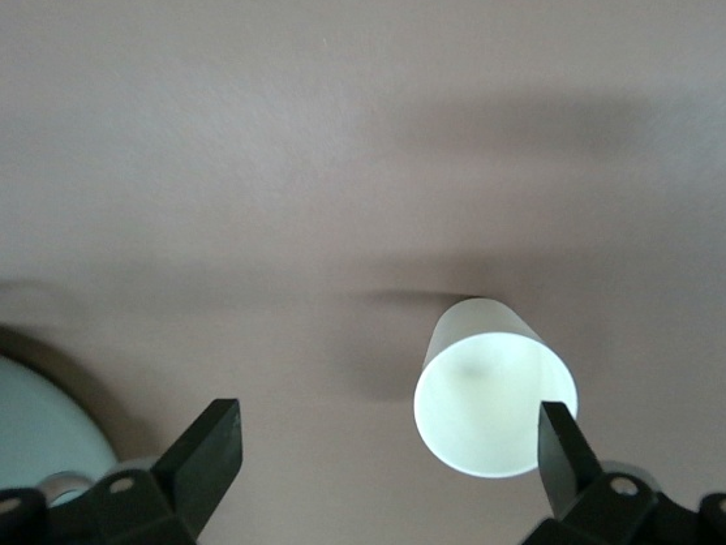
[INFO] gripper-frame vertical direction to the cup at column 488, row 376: Down
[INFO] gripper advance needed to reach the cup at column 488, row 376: 153 mm
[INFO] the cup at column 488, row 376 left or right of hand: Right
